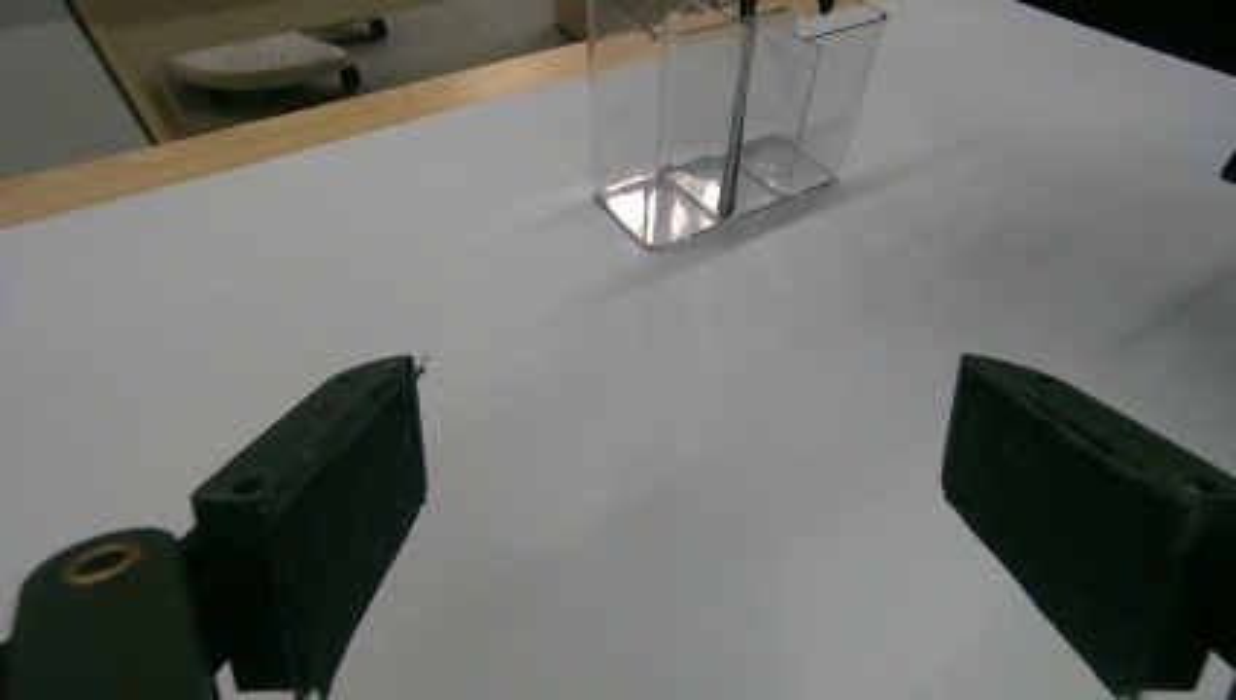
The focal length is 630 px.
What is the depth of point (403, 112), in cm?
43.4
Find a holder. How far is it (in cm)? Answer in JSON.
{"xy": [727, 86], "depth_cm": 25.6}
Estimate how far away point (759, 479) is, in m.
0.22
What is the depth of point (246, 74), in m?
1.55
